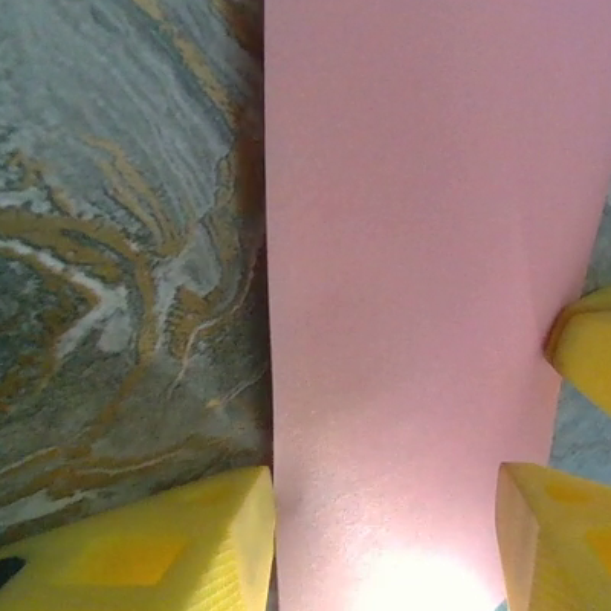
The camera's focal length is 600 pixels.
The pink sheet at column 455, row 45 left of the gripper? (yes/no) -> No
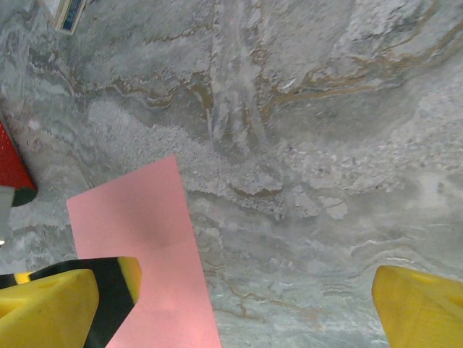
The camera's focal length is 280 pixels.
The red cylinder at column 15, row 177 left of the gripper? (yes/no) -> Yes
